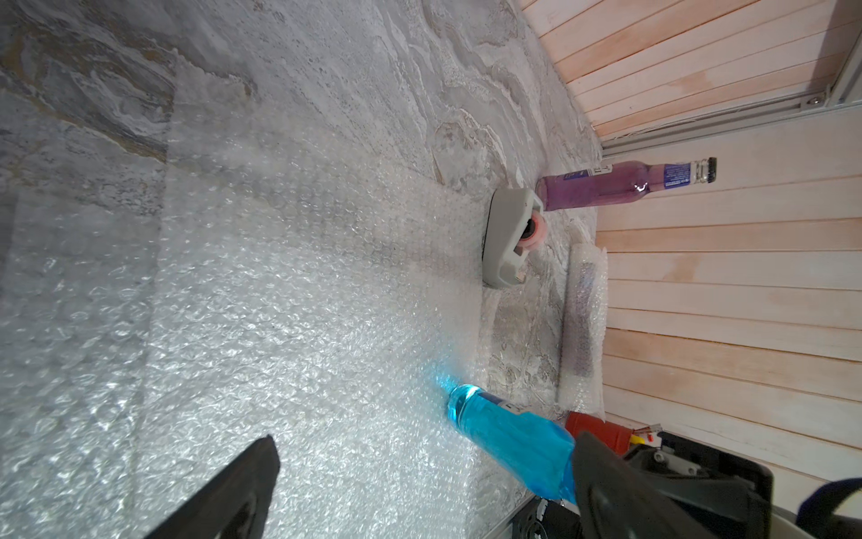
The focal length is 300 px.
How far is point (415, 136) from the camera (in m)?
0.293
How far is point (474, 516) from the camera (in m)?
0.397
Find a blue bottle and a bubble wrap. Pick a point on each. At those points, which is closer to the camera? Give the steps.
Blue bottle: at (522, 439), depth ~ 26.3 cm
Bubble wrap: at (585, 317), depth ~ 57.0 cm
Depths: 26.3 < 57.0
Closer to the camera: blue bottle
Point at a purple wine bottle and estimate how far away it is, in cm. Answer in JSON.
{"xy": [621, 182], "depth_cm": 40.1}
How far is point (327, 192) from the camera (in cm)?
23.0
